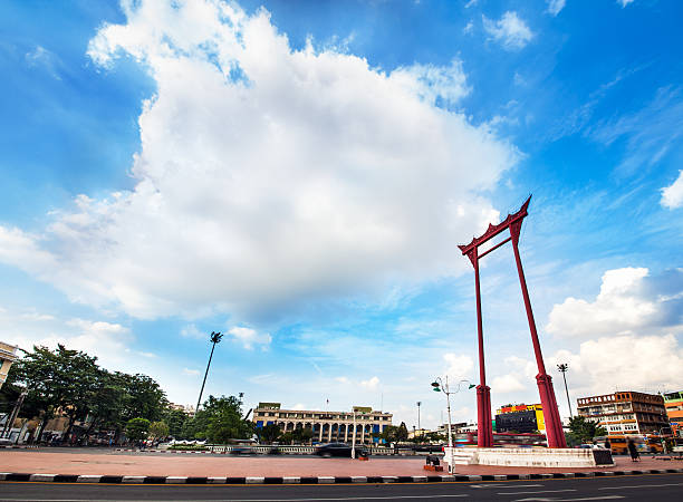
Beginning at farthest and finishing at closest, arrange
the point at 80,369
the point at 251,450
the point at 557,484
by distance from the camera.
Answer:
the point at 80,369, the point at 251,450, the point at 557,484

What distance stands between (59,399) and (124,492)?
150 ft

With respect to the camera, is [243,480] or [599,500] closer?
[599,500]

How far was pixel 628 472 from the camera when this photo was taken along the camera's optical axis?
18109 millimetres

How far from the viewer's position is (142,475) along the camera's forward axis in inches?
444

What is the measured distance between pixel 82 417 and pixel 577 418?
94.3m

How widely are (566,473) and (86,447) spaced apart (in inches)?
1818

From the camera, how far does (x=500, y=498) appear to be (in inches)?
377

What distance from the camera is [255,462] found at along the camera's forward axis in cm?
2242

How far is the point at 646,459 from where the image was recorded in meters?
35.4

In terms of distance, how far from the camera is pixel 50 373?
135 ft

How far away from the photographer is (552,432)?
22.3 metres

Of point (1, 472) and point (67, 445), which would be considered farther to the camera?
point (67, 445)

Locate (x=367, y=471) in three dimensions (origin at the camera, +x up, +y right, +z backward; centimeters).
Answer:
(-1119, 133, -1711)

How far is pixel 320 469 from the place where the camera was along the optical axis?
57.9 feet

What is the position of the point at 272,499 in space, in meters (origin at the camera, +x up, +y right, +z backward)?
(-6.25, -1.73, -8.48)

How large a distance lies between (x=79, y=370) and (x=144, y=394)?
18.2 m

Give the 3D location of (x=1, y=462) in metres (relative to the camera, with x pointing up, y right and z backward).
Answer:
(-8.79, -14.12, -14.01)

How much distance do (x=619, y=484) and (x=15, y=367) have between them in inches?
2193

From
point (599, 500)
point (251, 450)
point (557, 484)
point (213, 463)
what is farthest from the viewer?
point (251, 450)

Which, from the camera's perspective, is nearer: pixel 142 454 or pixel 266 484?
pixel 266 484

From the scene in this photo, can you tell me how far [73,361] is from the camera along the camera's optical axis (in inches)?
1705

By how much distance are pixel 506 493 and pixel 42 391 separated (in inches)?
2025
